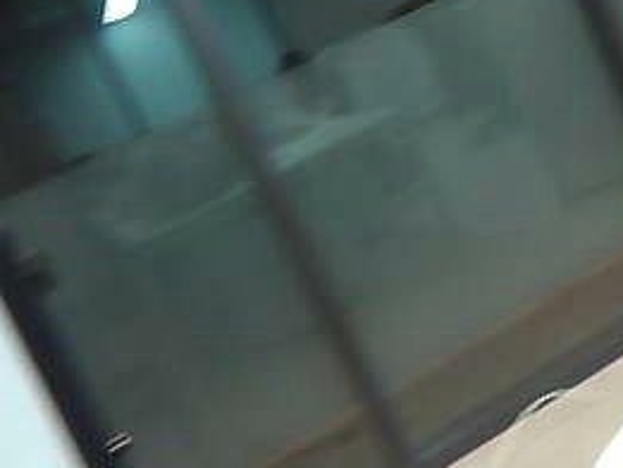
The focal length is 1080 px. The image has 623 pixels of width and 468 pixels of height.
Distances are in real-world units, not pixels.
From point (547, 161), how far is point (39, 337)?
2245 mm

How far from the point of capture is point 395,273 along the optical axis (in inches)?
122.74

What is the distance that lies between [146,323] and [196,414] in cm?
28.3

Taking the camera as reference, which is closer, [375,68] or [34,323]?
[34,323]

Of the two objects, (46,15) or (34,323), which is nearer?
(34,323)

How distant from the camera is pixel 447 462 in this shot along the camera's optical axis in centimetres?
307.8

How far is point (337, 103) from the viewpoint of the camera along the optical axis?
3.068 meters

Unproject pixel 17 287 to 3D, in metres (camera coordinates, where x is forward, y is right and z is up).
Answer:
(1.136, -0.285, -0.051)

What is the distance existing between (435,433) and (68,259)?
112.7 cm

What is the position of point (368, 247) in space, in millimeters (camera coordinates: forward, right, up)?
(3102, 162, -38)

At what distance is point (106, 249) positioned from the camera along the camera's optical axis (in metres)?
3.022

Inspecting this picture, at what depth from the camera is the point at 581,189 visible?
3167 millimetres

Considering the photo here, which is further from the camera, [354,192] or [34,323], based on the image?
[354,192]

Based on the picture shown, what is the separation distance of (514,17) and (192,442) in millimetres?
1500

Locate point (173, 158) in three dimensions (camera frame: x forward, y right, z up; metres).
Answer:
(3.028, -0.371, 0.206)

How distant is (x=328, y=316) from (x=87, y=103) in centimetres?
87.0

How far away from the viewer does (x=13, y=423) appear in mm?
1144

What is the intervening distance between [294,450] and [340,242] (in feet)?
1.930

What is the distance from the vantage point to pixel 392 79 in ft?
10.113

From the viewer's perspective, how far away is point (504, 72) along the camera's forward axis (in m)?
3.117

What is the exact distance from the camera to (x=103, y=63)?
9.864ft
